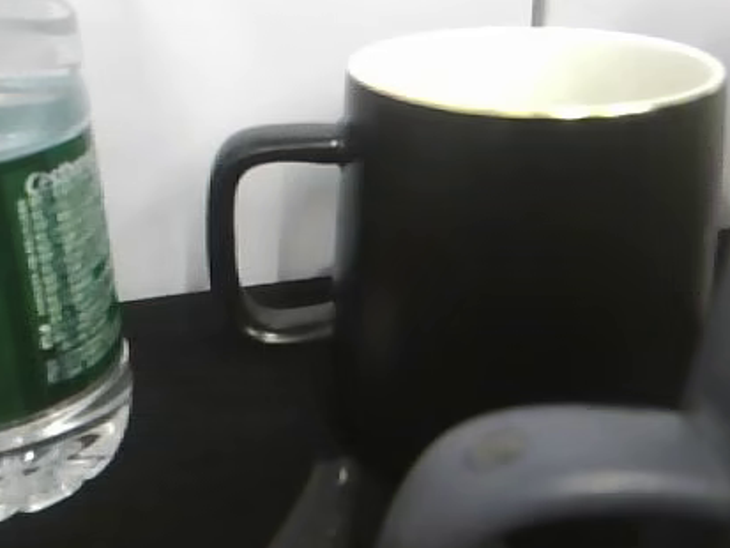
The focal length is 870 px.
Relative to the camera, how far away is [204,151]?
10.54 inches

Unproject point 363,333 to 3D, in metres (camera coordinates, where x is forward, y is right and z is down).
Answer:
(0.194, 0.000, 0.013)

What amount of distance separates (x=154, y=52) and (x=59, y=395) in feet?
0.38

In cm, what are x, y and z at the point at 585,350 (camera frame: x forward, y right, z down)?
(17.5, 4.5, 1.6)

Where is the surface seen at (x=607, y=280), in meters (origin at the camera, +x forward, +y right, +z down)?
(0.171, 0.048, 0.001)

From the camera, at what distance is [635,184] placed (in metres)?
0.17

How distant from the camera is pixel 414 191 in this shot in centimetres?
17.3

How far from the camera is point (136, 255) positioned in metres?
0.27

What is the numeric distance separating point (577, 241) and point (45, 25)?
11.0 cm

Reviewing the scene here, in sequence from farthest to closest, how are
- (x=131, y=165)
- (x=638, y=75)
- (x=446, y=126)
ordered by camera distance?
1. (x=131, y=165)
2. (x=638, y=75)
3. (x=446, y=126)

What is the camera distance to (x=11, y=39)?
0.529ft

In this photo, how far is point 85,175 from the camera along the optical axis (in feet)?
0.59

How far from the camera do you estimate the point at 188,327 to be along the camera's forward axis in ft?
0.85

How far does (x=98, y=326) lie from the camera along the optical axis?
0.19m

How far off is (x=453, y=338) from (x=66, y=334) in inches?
3.15

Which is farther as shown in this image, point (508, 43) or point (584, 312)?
point (508, 43)

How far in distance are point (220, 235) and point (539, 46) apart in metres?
0.10

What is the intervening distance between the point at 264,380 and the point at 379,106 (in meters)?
0.09

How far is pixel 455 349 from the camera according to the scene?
0.18 metres

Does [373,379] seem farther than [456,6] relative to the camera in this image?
No

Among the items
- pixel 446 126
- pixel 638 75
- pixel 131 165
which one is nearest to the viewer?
pixel 446 126

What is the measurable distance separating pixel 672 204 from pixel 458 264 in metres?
0.04

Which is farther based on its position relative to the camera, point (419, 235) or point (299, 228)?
point (299, 228)
